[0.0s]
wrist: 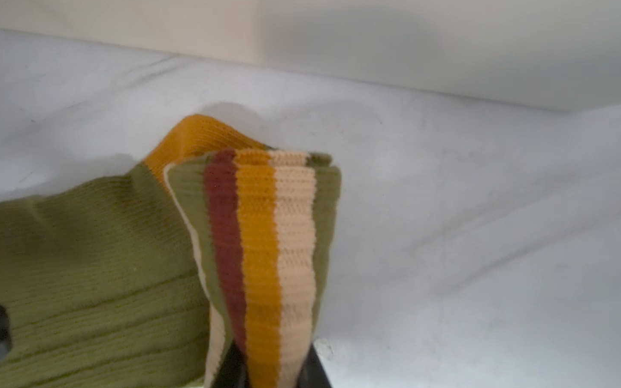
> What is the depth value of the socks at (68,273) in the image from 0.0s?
approx. 0.101 metres
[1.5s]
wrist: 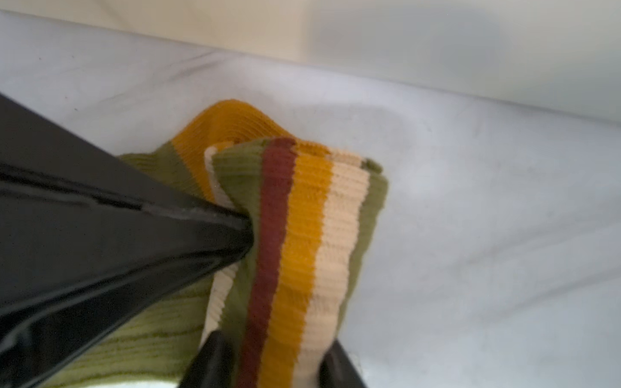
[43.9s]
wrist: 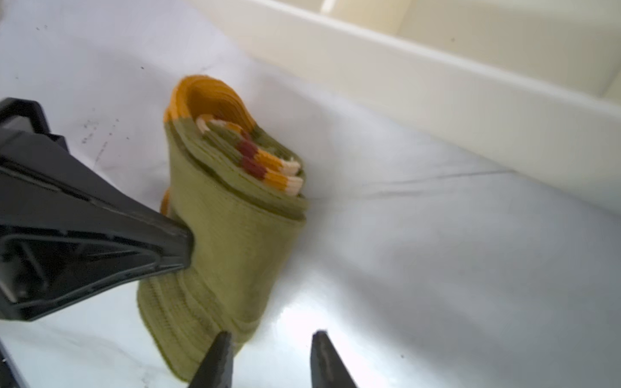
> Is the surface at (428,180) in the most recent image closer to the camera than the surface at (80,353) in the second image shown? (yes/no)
no
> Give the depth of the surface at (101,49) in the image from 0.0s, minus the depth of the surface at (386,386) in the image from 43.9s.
-0.025 metres
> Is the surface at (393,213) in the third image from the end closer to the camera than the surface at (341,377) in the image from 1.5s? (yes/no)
no
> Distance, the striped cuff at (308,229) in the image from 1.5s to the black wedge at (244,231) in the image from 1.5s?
approx. 0.026 metres
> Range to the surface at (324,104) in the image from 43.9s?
approx. 0.139 metres
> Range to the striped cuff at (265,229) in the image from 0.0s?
approx. 0.071 metres
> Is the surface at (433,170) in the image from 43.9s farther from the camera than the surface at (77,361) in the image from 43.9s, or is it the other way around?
the surface at (77,361) in the image from 43.9s
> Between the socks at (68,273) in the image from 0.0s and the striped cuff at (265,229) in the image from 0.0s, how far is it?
approx. 0.090 metres
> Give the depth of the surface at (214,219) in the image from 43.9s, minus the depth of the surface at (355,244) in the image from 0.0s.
-0.023 metres
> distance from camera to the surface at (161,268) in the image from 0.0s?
approx. 0.109 metres
